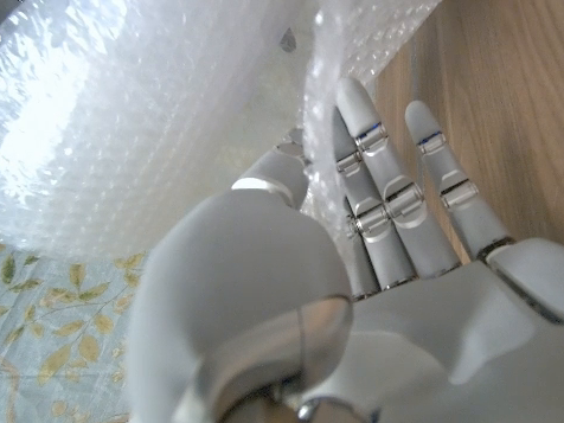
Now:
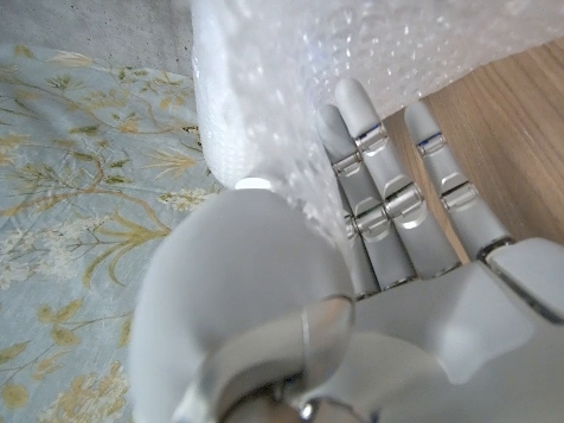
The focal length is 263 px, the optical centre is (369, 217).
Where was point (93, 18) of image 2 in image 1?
out of view
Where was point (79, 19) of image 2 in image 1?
out of view
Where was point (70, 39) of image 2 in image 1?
out of view
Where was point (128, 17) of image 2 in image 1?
out of view
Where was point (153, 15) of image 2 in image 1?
out of view
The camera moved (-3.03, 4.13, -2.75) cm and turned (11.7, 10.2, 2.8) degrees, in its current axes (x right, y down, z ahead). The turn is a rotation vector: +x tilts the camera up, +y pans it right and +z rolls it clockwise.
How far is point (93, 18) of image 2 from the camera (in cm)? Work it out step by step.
Match in image 1: out of view, so can't triangulate
Depth: about 73.3 cm
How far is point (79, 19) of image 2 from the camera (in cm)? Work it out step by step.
Match in image 1: out of view, so can't triangulate
Depth: about 72.6 cm
